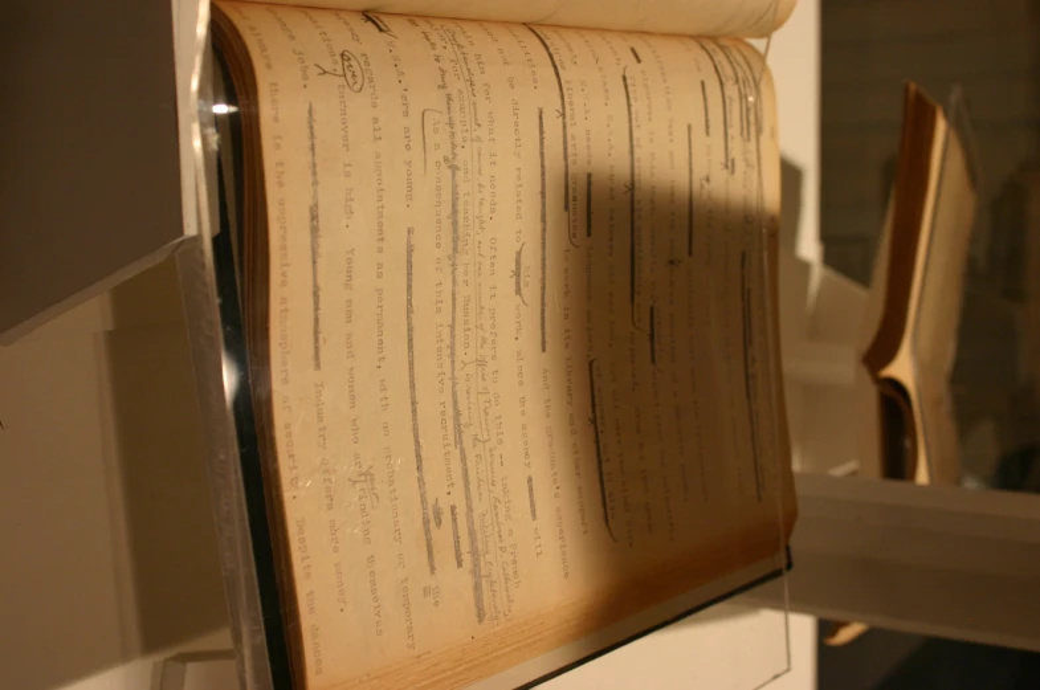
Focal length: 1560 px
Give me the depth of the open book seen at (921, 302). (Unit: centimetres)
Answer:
The open book seen at (921, 302) sits about 119.8 cm away.
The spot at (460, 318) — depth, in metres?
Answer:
0.847 m from the camera.
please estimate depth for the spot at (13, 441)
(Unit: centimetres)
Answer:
84.5 cm or so.
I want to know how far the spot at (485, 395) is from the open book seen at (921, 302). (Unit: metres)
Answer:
Best guess: 0.474 m.
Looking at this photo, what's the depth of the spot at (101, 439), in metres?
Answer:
The spot at (101, 439) sits about 0.877 m away.
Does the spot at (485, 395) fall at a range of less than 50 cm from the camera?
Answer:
No
